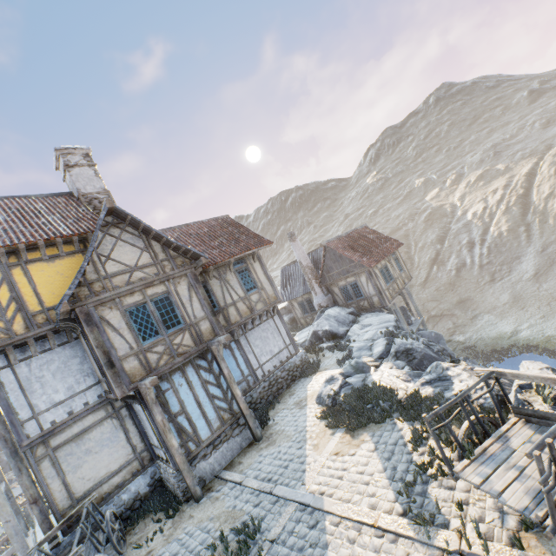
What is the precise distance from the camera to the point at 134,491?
31.4 ft

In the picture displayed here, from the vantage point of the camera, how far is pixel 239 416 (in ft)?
34.8

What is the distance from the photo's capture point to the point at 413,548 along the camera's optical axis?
4621 millimetres

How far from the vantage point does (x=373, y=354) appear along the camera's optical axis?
1238 centimetres

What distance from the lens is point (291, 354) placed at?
49.0 ft

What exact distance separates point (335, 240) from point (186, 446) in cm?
1676

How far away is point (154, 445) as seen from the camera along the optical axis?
1009cm

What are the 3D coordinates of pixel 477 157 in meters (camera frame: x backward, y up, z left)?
(-59.78, 25.87, -42.87)

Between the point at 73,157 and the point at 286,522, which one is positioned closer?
the point at 286,522

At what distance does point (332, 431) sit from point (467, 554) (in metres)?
4.79

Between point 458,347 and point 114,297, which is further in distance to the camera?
point 458,347

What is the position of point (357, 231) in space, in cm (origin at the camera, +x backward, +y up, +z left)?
(-2425, 405, -693)

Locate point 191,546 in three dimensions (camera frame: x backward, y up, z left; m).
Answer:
(-6.98, -6.75, 2.17)

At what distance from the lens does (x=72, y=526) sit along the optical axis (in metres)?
8.50

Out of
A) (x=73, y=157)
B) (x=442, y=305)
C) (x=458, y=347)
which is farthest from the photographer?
(x=442, y=305)

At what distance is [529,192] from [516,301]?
2157 centimetres

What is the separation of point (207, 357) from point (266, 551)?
5.98m

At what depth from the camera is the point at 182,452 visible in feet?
30.1

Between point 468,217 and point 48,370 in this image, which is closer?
point 48,370

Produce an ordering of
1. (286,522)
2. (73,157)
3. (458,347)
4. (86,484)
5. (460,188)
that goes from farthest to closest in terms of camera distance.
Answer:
(460,188) > (458,347) > (73,157) > (86,484) > (286,522)

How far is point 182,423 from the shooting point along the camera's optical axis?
941 centimetres

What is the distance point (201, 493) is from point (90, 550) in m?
2.96

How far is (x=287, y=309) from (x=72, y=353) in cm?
2082
